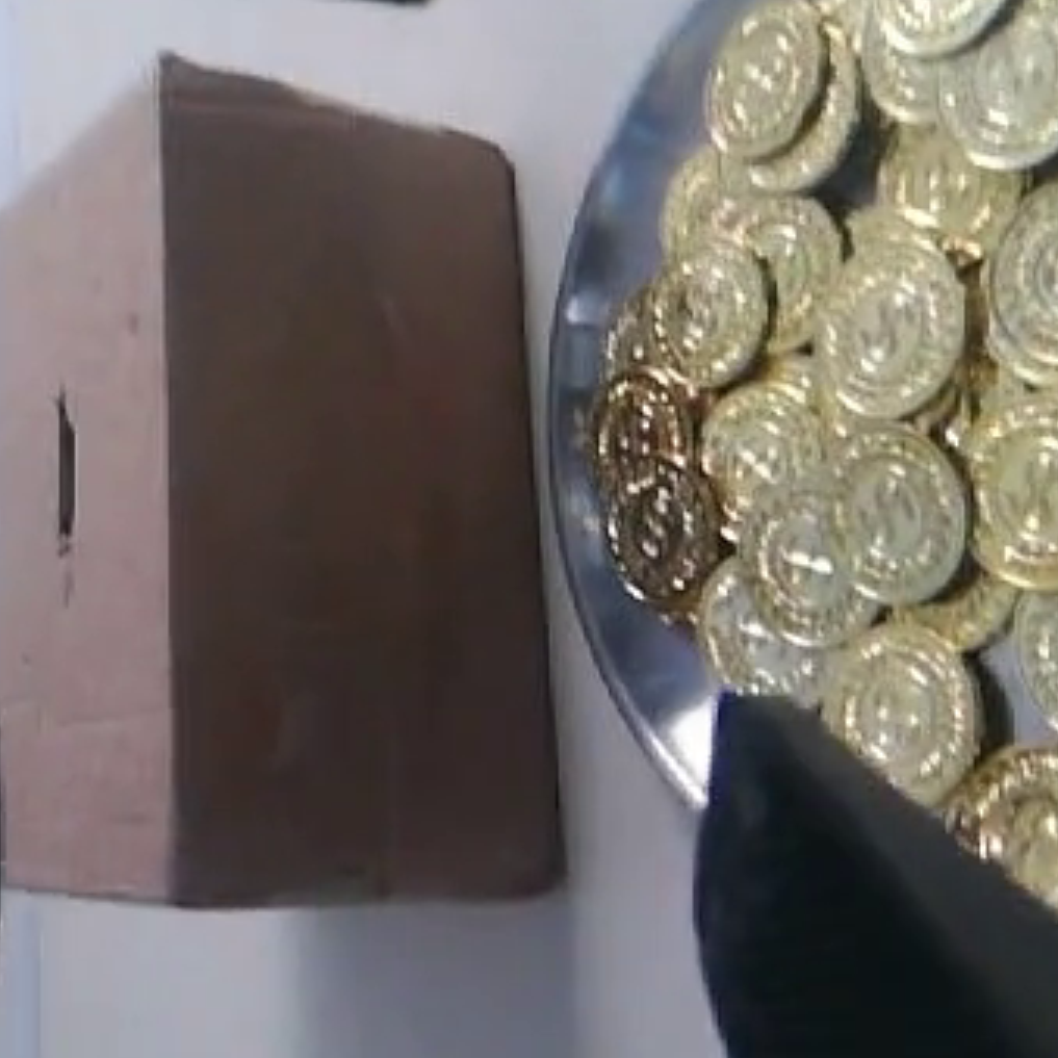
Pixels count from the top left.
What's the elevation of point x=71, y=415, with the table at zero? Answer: Its height is 10.5 cm.
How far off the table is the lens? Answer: The camera is at 24.7 cm.
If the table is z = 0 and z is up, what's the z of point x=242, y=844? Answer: Its height is 8.9 cm.
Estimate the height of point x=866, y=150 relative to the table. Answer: Its height is 0.0 cm.
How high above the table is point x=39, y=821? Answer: It's 10.7 cm up.
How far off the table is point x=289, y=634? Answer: Its height is 7.5 cm.
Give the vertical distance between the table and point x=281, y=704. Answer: Its height is 7.8 cm.
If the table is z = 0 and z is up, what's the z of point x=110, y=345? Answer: Its height is 10.5 cm.
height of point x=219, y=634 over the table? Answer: It's 9.3 cm up.
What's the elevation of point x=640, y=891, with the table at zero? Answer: Its height is 0.0 cm.
